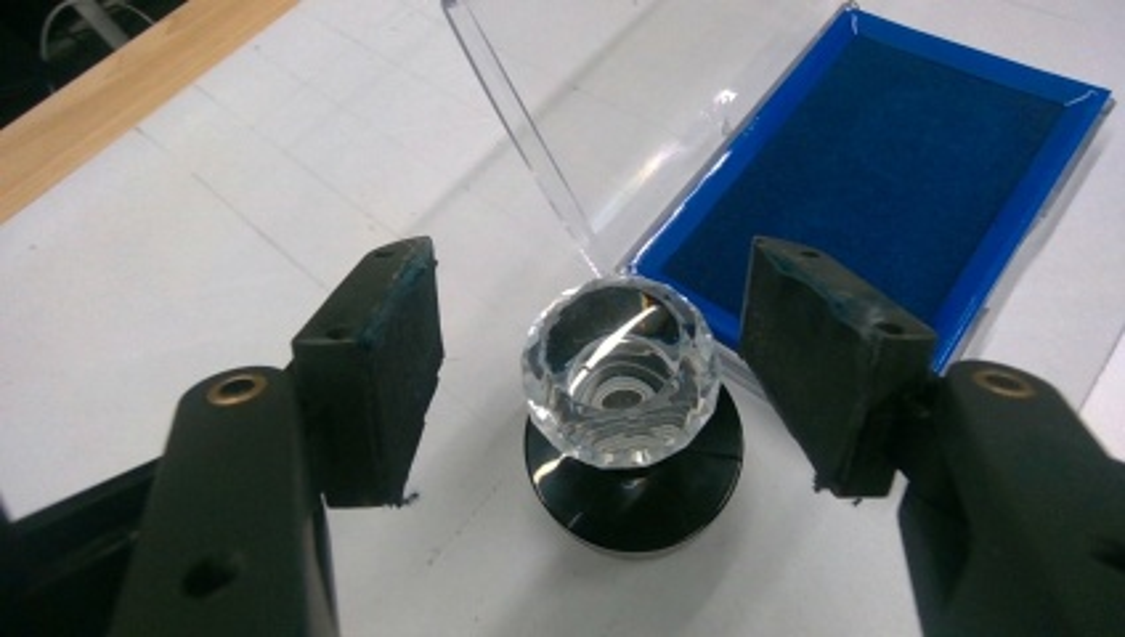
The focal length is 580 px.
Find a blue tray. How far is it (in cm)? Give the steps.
Location: (892, 165)
Opposite edges: (752, 115), (1002, 271)
Span in pixels = sqrt((1002 - 752)^2 + (271 - 115)^2) = 295 px
True span ≈ 8.3 cm
Depth = focal length * true span / span in pixels = 580 * 8.3 / 295 = 16.3 cm
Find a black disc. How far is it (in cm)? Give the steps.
Location: (630, 510)
Opposite edges: (539, 494), (741, 461)
Span in pixels = sqrt((741 - 539)^2 + (494 - 461)^2) = 205 px
True span ≈ 4.7 cm
Depth = focal length * true span / span in pixels = 580 * 4.7 / 205 = 13.3 cm
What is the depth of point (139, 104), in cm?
28.7
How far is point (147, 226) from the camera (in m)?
0.224
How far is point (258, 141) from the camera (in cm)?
23.7
